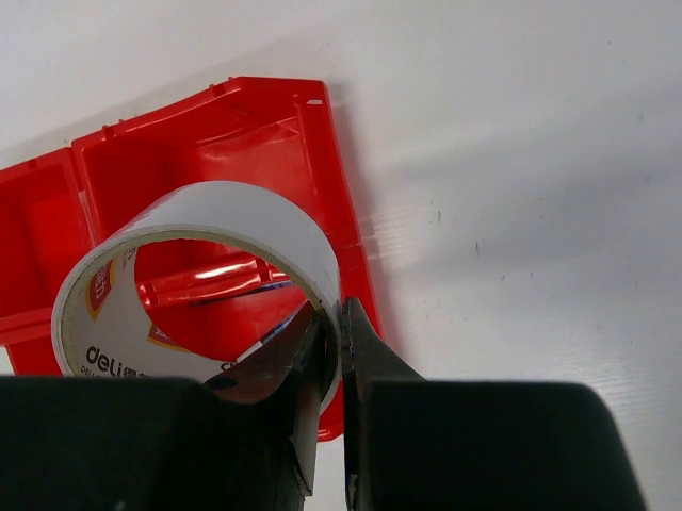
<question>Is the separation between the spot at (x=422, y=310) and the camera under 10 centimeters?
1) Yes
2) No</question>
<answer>2) No</answer>
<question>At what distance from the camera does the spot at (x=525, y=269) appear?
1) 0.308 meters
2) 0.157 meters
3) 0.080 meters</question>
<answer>1) 0.308 meters</answer>
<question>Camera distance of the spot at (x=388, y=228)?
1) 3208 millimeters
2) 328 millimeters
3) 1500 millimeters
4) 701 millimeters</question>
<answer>2) 328 millimeters</answer>
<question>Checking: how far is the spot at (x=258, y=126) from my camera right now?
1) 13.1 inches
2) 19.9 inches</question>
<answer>1) 13.1 inches</answer>
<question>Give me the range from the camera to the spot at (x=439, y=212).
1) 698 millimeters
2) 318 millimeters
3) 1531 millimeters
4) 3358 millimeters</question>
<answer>2) 318 millimeters</answer>
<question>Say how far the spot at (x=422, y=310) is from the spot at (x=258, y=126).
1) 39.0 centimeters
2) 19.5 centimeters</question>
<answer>2) 19.5 centimeters</answer>
